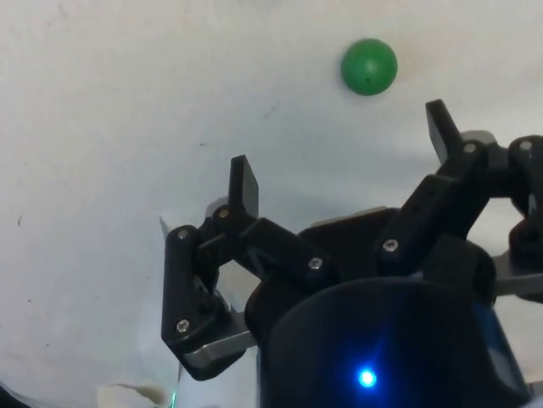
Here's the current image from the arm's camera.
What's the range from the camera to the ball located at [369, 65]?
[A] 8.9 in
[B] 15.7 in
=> B
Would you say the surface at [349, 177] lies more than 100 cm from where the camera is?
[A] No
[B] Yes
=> A
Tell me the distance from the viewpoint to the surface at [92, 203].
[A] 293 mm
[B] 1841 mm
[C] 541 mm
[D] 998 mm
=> C
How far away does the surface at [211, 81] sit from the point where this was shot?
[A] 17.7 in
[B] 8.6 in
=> A
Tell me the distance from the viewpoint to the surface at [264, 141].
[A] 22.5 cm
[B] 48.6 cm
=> B
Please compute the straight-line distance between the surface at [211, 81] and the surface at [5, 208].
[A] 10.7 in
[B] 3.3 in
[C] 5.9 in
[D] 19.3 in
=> A
